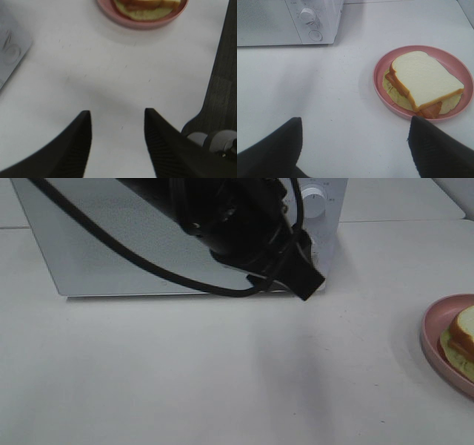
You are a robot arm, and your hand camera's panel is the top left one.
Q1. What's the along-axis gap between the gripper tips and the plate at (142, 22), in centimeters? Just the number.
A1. 28.4

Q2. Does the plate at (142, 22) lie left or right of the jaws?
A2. right

